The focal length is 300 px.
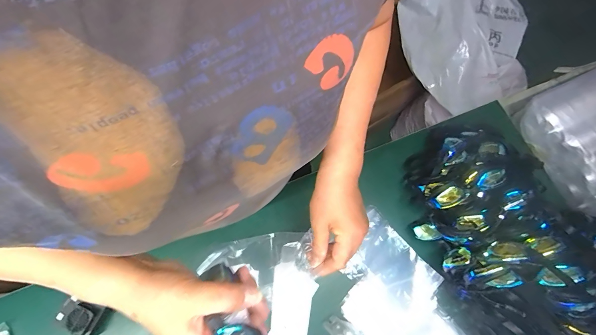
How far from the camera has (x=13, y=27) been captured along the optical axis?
115mm

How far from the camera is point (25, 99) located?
13.2cm

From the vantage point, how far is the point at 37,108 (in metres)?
0.137

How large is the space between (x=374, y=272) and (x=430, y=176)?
21.8 centimetres

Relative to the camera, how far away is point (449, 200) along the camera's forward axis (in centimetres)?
57.4

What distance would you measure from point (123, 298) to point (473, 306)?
0.563 meters

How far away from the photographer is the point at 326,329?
0.557 m

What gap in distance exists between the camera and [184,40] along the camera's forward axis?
0.146 meters

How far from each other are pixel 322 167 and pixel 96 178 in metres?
0.262

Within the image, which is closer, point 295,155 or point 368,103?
point 295,155

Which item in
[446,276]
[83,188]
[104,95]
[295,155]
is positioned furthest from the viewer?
[446,276]

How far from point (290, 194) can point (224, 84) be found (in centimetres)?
50.6

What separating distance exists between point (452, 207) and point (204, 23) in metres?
0.554

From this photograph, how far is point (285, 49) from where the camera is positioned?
0.180 m

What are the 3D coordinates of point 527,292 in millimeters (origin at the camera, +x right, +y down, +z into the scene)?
(381, 208, 494)

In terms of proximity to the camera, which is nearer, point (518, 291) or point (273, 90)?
point (273, 90)

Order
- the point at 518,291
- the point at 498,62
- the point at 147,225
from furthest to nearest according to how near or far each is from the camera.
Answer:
the point at 498,62, the point at 518,291, the point at 147,225

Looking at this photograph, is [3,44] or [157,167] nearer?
[3,44]

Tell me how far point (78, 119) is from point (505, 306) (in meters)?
0.644

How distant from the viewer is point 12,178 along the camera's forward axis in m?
0.155

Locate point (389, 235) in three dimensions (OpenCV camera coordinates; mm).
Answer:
(191, 142, 620)

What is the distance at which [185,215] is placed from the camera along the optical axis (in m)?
0.238

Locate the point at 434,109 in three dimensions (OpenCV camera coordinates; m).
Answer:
(0.500, -0.212, 1.085)
